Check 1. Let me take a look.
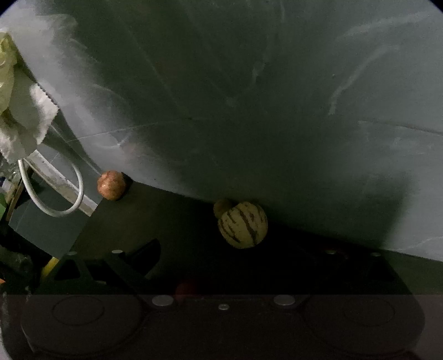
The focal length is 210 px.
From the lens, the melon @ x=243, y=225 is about 199 millimetres away.
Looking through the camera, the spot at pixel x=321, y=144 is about 117 millimetres away.
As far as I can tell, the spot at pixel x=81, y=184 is 530 millimetres from the camera.
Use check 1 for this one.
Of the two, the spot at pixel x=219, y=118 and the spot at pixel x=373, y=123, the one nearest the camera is the spot at pixel x=373, y=123.
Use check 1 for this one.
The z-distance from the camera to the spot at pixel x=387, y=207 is 125 millimetres.
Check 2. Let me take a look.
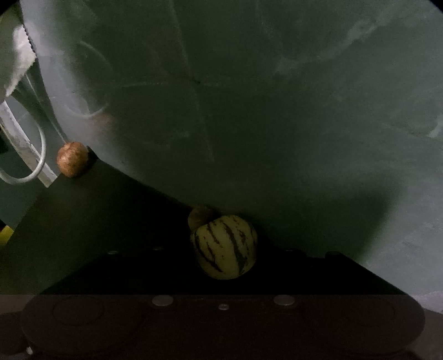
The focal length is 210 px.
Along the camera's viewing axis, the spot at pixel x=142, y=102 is 133 millimetres out.
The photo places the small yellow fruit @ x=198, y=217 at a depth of 186 millimetres.
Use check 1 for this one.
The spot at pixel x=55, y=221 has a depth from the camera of 808 millimetres.
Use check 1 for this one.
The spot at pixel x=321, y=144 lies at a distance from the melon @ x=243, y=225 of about 111 millimetres.
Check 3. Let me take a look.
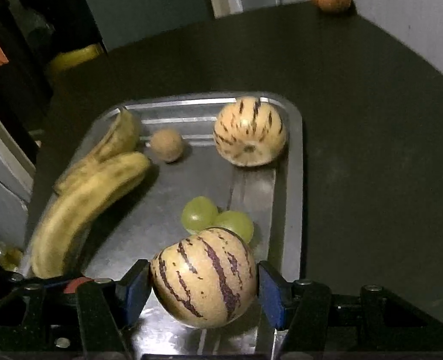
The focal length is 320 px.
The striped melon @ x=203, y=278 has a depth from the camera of 122 millimetres.
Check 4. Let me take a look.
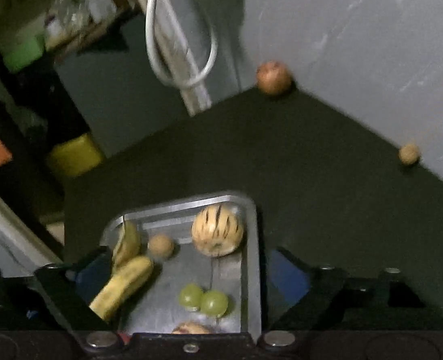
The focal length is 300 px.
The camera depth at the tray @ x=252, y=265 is 291 millimetres.
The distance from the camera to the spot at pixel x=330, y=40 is 381 millimetres.
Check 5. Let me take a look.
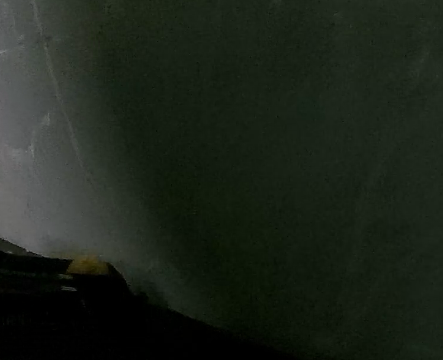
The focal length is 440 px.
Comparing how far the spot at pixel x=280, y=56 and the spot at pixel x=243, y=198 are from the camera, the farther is the spot at pixel x=243, y=198.
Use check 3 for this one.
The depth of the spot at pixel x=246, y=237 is 199 millimetres.
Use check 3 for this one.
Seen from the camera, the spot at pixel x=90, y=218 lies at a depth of 218 millimetres.
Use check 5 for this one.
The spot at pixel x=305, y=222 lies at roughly 150 millimetres from the camera.
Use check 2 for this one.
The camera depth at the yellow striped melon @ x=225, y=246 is 125 millimetres.
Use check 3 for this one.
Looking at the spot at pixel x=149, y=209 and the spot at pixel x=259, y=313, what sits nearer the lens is the spot at pixel x=259, y=313.
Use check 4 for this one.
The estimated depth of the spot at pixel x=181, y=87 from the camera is 685 millimetres.
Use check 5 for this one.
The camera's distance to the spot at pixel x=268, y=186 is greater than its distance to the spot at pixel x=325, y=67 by 33 millimetres.
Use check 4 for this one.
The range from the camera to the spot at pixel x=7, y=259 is 825 millimetres.
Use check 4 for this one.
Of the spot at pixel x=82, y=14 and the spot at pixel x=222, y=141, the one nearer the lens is the spot at pixel x=222, y=141.
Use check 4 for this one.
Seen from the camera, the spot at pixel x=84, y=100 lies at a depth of 1054 millimetres.
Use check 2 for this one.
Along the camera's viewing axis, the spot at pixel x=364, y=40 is 41 millimetres out.
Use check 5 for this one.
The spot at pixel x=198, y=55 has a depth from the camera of 140 millimetres.
